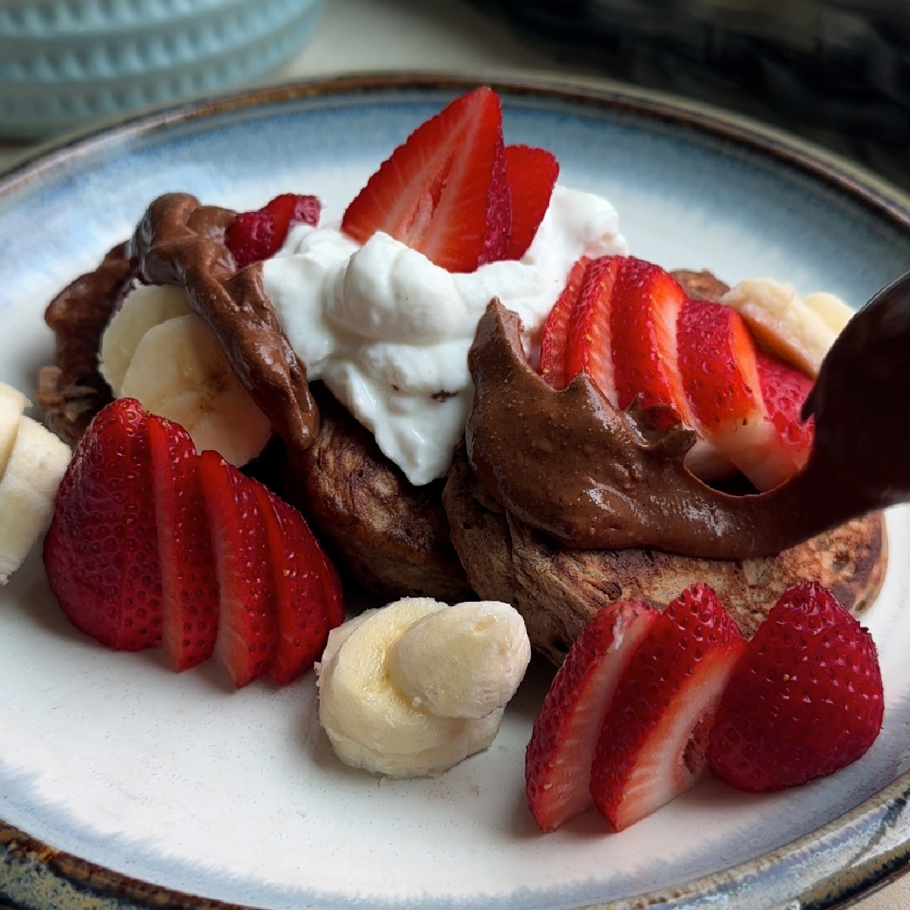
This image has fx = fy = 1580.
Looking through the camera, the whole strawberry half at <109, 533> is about 0.260 m away.
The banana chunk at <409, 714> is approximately 0.027 m in width.
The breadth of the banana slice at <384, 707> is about 0.028 m.
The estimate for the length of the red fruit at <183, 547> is 0.040 m.
